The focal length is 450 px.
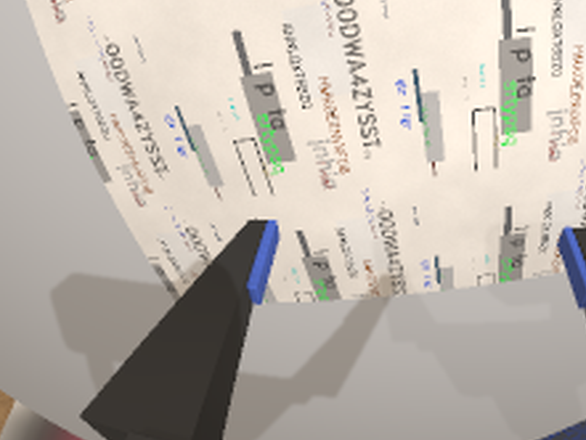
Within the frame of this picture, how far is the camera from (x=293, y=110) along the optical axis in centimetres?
16.6

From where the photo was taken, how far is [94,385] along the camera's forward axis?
405 mm

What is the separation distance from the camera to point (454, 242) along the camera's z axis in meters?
0.198

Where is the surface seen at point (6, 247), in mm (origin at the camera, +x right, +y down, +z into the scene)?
(-203, 29, 276)

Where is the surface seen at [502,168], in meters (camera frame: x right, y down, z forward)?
(0.085, -0.019, 0.167)

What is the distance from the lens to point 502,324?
0.237 meters

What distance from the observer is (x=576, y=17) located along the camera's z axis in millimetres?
120

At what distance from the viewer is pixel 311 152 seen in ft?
0.581

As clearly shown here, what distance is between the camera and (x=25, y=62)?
17.4cm

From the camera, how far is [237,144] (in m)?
0.181

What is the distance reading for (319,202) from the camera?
0.637ft
